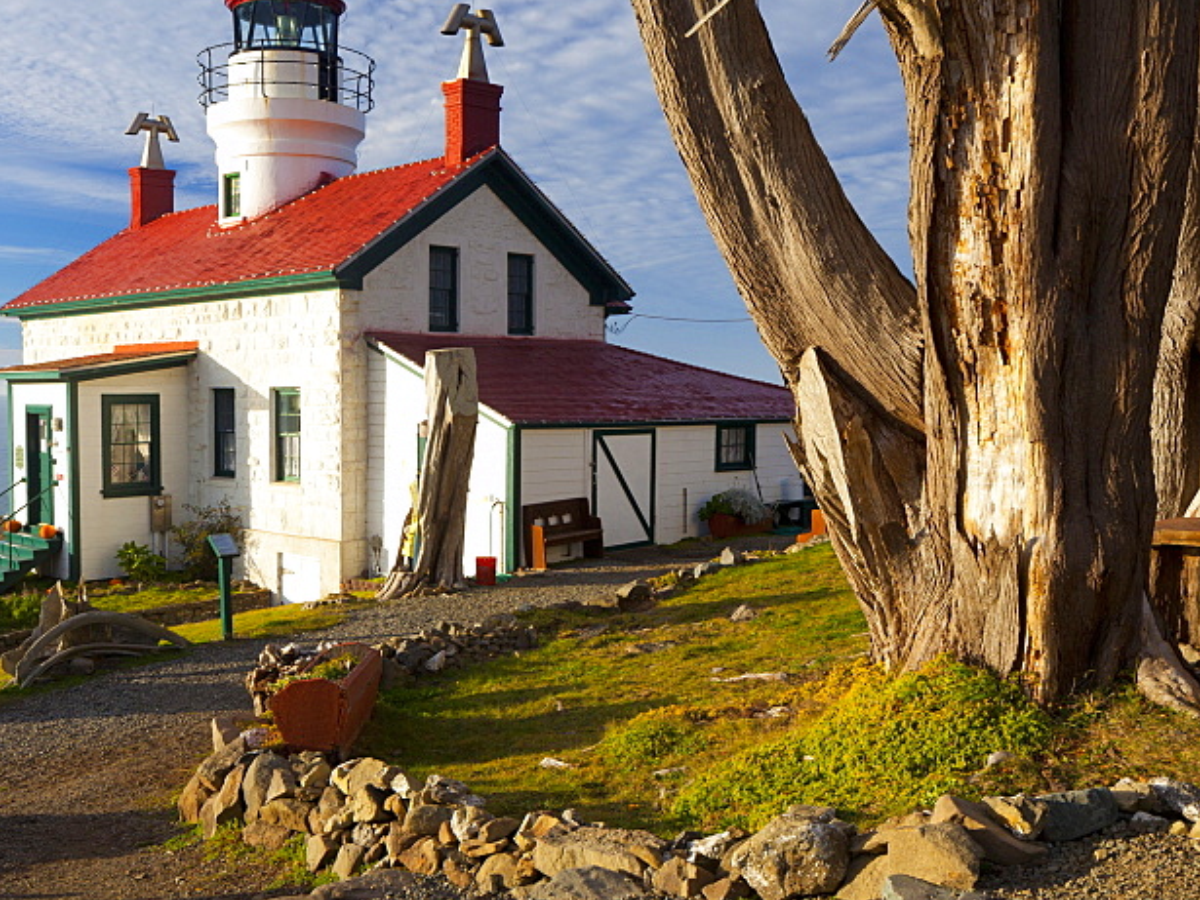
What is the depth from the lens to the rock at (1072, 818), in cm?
489.1
